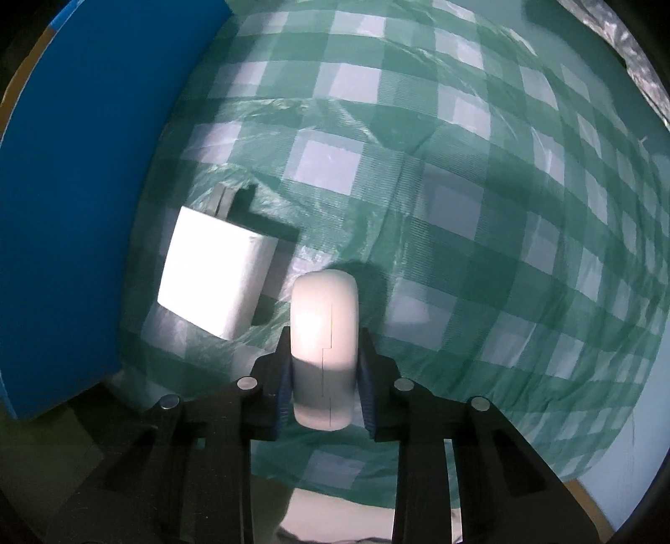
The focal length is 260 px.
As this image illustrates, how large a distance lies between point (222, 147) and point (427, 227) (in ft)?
0.40

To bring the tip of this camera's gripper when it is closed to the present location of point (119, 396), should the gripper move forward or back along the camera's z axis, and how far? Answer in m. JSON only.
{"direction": "forward", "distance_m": 0.020}

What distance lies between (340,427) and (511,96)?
217 millimetres

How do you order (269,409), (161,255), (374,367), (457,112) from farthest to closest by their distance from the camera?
(161,255), (457,112), (374,367), (269,409)

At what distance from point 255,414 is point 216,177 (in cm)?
12.0

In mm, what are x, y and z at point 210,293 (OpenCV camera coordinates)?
(-50, 10, 106)

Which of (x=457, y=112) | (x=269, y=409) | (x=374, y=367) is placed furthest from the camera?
(x=457, y=112)

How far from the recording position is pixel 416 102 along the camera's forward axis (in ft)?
0.38

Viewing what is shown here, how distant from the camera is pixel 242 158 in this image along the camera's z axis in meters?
0.13

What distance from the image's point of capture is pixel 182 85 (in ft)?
0.41

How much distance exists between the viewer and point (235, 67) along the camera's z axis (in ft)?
0.40

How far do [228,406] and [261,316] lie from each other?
0.223 feet

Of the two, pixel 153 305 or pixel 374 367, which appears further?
pixel 153 305

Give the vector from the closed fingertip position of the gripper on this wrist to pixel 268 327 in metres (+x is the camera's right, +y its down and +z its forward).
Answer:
(-0.031, -0.007, 0.003)

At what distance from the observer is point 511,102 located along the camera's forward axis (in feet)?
0.35

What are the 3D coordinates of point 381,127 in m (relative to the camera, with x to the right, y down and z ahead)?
(0.030, -0.075, 0.119)

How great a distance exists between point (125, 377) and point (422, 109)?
27.7 cm

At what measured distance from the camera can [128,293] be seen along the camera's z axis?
140mm

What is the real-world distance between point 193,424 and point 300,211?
10.4 centimetres

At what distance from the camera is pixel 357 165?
0.399 feet

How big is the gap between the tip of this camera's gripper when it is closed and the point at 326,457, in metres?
0.08

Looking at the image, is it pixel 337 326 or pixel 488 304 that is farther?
pixel 488 304

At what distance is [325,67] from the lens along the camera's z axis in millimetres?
118

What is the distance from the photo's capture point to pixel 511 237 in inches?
4.51

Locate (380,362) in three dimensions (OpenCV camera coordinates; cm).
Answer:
(2.1, 3.5, 9.4)

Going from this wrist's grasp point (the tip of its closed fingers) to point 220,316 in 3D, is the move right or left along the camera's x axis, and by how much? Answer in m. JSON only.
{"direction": "left", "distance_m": 0.047}

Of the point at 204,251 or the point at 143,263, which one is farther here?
the point at 143,263
